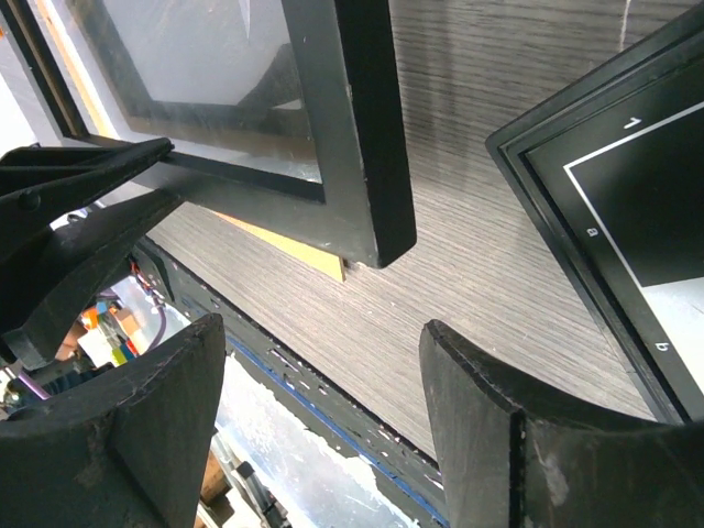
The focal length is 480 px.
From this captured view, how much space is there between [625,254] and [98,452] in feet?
0.388

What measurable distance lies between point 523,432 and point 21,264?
226mm

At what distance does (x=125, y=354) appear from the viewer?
108.7 centimetres

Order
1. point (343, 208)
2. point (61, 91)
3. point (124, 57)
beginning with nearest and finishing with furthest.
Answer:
point (343, 208) < point (124, 57) < point (61, 91)

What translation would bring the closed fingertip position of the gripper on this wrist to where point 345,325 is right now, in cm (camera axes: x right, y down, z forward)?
(0.6, 1.7, 14.2)

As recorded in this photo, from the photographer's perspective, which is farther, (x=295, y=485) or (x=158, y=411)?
(x=295, y=485)

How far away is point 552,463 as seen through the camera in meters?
0.062

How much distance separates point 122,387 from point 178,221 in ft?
1.132

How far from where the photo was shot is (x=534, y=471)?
0.068m

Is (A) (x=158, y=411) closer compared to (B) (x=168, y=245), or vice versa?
(A) (x=158, y=411)

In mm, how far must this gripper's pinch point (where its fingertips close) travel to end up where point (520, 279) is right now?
76

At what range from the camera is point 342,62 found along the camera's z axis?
11.7 cm

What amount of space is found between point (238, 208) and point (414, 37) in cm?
10.0

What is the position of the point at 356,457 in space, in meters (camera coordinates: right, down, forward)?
(0.004, 0.163, 0.399)

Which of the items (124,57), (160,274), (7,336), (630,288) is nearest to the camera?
(630,288)

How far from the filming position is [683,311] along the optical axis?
0.115 m

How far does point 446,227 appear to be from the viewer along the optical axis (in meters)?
0.185

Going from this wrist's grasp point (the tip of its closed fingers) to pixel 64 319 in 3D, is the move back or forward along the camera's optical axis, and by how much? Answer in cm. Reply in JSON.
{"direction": "forward", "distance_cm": 5.4}

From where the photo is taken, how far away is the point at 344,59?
0.116 metres

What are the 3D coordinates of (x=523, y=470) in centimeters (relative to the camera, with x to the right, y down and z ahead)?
(2.6, 3.1, 7.2)

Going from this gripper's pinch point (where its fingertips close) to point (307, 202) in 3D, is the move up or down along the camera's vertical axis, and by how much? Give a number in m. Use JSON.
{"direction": "up", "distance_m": 0.041}

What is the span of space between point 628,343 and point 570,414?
0.066 m

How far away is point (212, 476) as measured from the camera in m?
3.738

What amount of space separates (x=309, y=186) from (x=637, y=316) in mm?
106

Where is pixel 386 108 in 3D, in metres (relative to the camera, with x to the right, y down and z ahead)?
(0.009, -0.042, 0.130)

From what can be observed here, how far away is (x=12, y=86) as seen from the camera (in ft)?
1.923

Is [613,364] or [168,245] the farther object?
[168,245]
